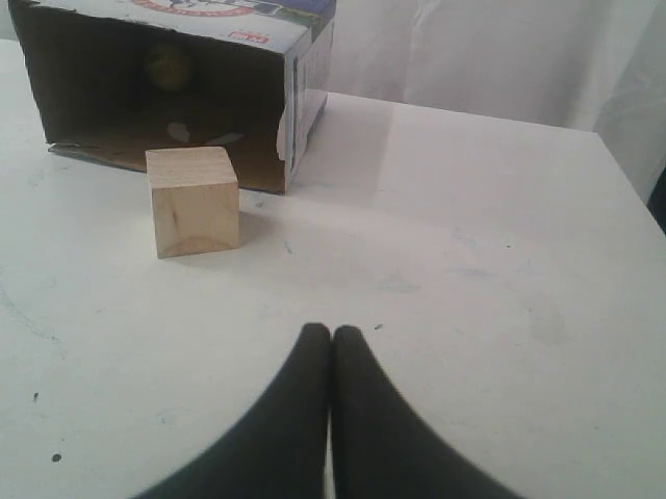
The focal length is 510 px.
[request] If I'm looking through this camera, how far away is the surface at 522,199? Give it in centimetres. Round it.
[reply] Approximately 52 centimetres.
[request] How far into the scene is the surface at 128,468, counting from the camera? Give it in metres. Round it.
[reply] Approximately 0.26 metres.
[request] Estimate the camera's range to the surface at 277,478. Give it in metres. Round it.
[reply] Approximately 0.06 metres.
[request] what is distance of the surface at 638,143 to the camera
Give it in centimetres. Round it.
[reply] Approximately 76 centimetres.
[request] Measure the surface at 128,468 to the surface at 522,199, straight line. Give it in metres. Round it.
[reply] Approximately 0.42 metres.
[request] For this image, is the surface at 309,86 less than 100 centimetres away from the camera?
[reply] Yes.
